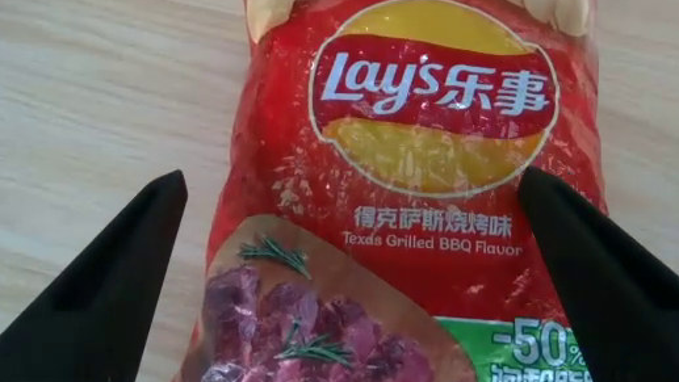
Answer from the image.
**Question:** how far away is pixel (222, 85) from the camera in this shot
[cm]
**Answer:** 21.3 cm

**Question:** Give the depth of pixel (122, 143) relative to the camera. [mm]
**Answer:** 195 mm

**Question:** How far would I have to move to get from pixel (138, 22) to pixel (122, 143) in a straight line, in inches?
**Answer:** 3.0 in

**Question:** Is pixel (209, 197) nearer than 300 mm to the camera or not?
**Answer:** yes

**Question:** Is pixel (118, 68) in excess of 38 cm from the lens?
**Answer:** no

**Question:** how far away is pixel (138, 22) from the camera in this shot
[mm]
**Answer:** 227 mm

